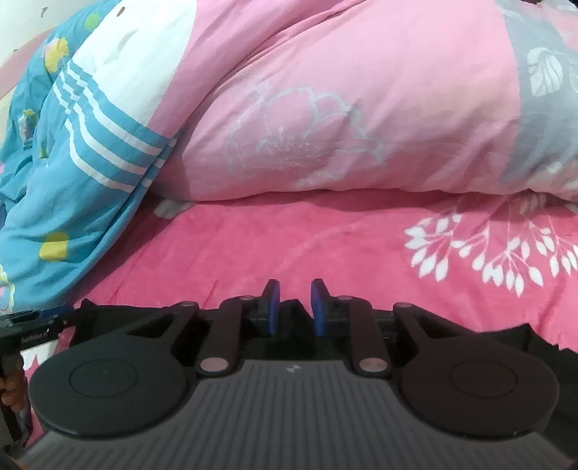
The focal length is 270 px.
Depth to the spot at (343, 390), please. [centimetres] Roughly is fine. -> Around 5 cm
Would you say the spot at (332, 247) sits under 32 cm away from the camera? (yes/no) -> Yes
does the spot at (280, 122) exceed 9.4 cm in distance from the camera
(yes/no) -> Yes
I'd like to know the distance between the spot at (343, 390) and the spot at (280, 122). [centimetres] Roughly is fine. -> Around 20 cm
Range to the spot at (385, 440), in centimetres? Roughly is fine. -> Around 3 cm
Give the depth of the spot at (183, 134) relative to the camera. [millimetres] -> Around 255 mm
